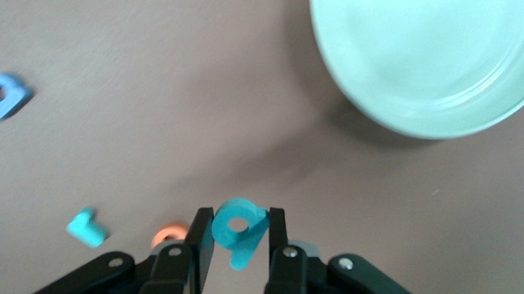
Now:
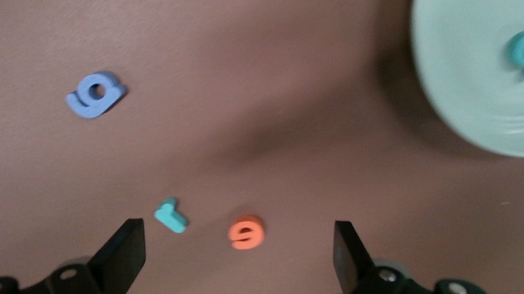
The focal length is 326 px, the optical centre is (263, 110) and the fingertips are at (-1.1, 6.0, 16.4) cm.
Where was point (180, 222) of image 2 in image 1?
[98, 233]
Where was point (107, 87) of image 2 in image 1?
[8, 88]
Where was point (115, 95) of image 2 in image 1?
[16, 98]
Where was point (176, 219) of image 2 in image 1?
[93, 230]
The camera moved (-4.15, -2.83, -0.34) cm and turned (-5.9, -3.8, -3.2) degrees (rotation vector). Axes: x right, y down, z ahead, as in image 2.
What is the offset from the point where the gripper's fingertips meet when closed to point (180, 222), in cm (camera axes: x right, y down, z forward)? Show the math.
Same point in image 1: (98, 233)
Lens distortion: small
Without the rotation = (98, 233) rotated by (5.9, 3.8, 3.2) degrees = (124, 185)
Shift in x = 124 - 180 = -56 px
Pixels from centre = 124 - 263 = -139 px
Depth = (focal length × move right - pixels from centre × move ahead) / shift = (326 × (-4.15) - (-139) × (-0.34)) / (-56) = (-1352.9 - 47.26) / (-56) = -1400.16 / (-56) = 25.0 cm
Right of the camera = (x - centre x) × depth / focal length = (180 - 263) × 25.0 / 326 = -6.4 cm
Down from the camera = (y - centre y) × depth / focal length = (222 - 110) × 25.0 / 326 = 8.6 cm
From the fingertips = (right, down, depth) - fingertips = (-6.4, 8.6, 25.0) - (-1.1, 6.0, 16.4) = (-5.3, 2.6, 8.6) cm
Between the fingers? no
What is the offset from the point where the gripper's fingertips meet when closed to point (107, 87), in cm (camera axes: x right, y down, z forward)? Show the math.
Same point in image 1: (8, 88)
Lens distortion: small
Without the rotation = (8, 88) rotated by (5.9, 3.8, 3.2) degrees = (40, 43)
Shift in x = 40 - 107 = -67 px
Pixels from centre = 40 - 263 = -223 px
Depth = (focal length × move right - pixels from centre × move ahead) / shift = (326 × (-4.15) - (-223) × (-0.34)) / (-67) = (-1352.9 - 75.82) / (-67) = -1428.72 / (-67) = 21.3 cm
Right of the camera = (x - centre x) × depth / focal length = (107 - 263) × 21.3 / 326 = -10.2 cm
Down from the camera = (y - centre y) × depth / focal length = (87 - 110) × 21.3 / 326 = -1.5 cm
From the fingertips = (right, down, depth) - fingertips = (-10.2, -1.5, 21.3) - (-1.1, 6.0, 16.4) = (-9.1, -7.5, 4.9) cm
Between the fingers? no
